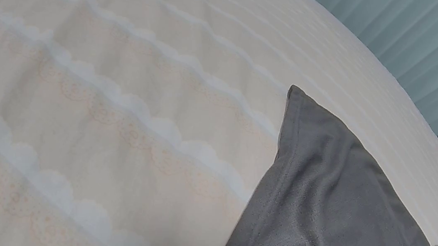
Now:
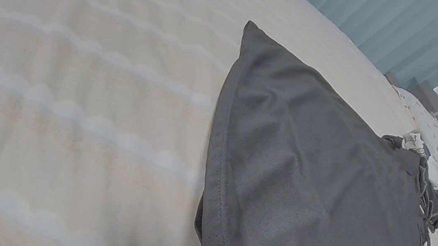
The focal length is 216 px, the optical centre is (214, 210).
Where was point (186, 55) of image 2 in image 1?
[179, 168]
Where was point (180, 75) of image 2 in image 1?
[154, 220]
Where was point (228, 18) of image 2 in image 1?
[271, 78]
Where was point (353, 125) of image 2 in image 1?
[408, 245]
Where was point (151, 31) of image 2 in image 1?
[132, 116]
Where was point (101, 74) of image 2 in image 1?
[21, 226]
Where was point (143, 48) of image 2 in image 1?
[105, 158]
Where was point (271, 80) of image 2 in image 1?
[314, 206]
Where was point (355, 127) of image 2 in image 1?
out of view
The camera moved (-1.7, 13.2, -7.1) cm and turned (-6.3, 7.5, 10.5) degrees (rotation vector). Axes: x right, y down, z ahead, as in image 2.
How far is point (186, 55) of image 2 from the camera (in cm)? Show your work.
Match in image 1: (179, 168)
Lens distortion: too large to triangulate
Depth by eye ≈ 20.2 cm
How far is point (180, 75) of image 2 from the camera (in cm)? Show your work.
Match in image 1: (154, 220)
Lens distortion: too large to triangulate
Depth by eye ≈ 18.8 cm
